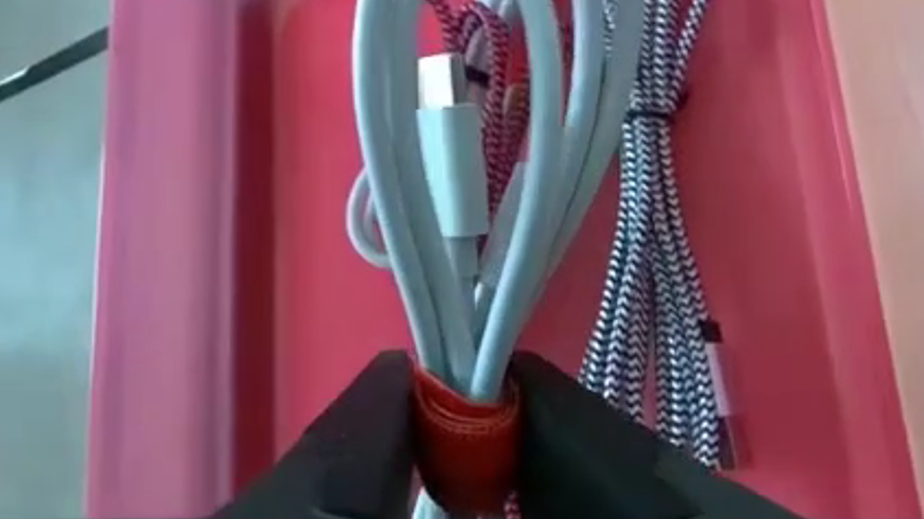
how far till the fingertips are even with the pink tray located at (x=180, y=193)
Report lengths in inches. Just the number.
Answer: 5.0
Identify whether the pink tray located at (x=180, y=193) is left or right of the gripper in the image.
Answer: left
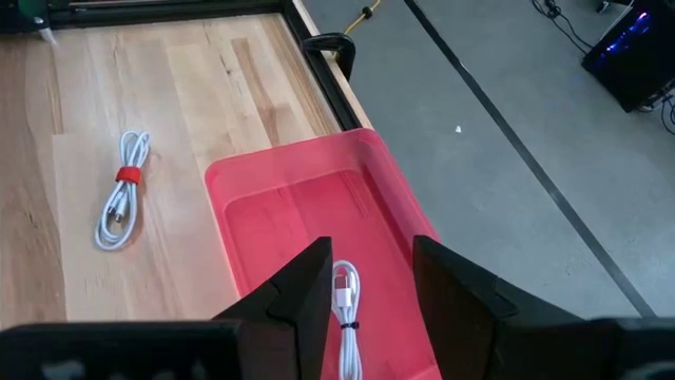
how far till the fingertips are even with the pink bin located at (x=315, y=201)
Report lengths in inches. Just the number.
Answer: 10.7
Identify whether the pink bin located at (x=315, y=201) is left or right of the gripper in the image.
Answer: left
